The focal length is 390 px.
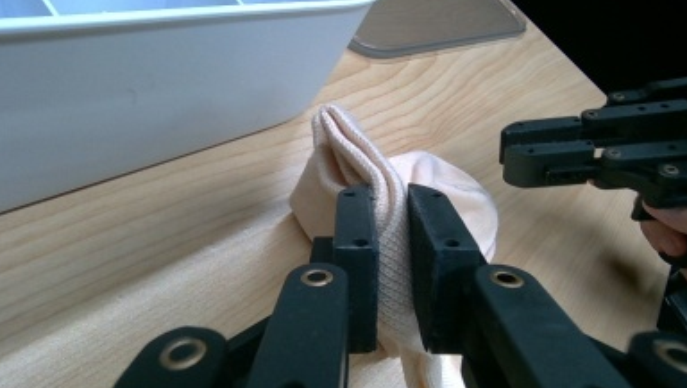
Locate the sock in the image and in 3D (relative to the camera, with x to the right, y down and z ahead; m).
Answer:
[374, 172], at (0.010, -0.006, 0.117)

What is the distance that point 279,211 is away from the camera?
17.5 centimetres

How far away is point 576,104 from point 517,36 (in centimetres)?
10.2

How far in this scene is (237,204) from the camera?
0.551 feet

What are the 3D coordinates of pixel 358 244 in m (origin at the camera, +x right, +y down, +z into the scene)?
(0.003, 0.010, 0.080)

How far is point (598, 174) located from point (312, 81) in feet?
0.47

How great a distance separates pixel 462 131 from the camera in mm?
277

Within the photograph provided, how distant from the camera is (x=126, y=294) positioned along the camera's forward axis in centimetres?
13.2

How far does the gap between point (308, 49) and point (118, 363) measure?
4.97 inches

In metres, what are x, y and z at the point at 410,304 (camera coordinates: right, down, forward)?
(0.017, 0.028, 0.097)

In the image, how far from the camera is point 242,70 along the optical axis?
13.7cm

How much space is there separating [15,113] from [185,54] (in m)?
0.04

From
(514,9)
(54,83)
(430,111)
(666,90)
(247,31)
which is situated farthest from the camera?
(514,9)

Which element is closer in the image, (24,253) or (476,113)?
(24,253)

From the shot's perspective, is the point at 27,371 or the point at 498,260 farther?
the point at 498,260

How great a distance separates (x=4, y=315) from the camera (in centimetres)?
11.5

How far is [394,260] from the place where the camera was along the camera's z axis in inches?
3.92

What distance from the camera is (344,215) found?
91 mm
